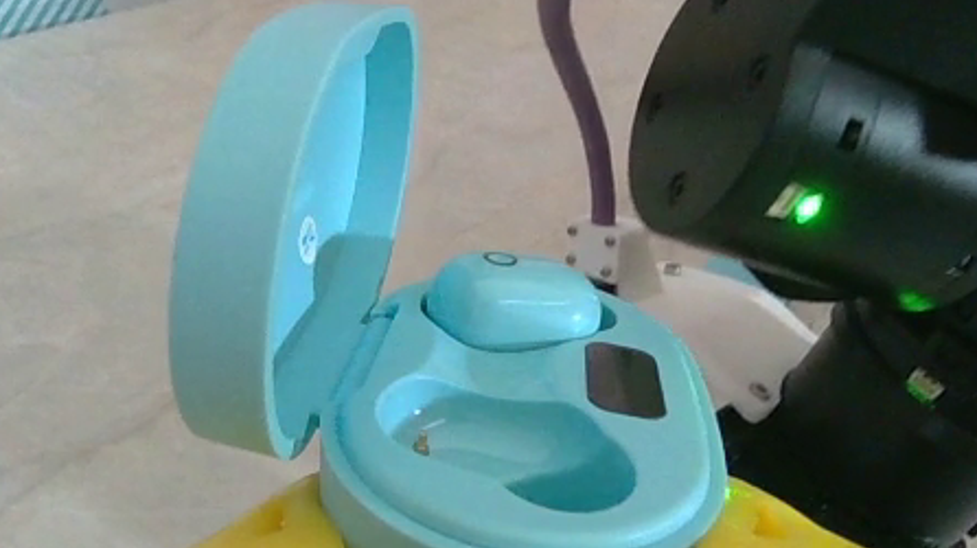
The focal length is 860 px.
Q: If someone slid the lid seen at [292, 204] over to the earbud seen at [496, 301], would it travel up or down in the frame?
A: Down.
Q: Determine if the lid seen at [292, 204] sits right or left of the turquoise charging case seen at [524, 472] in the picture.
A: Left.
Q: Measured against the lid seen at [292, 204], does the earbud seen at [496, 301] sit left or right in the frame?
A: Right.
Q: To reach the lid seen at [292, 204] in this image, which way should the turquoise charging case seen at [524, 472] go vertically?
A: Up.
